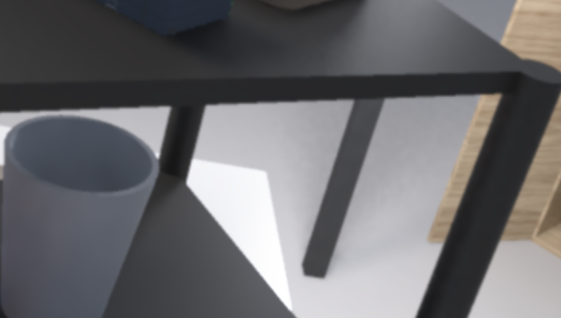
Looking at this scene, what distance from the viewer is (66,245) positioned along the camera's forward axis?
1.554ft

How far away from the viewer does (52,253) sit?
0.476 m

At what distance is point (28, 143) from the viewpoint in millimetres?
503

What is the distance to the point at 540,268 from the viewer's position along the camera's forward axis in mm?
2635

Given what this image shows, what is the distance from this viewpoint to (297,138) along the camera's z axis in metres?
2.893

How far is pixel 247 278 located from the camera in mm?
589

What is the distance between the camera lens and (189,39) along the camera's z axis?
368 mm
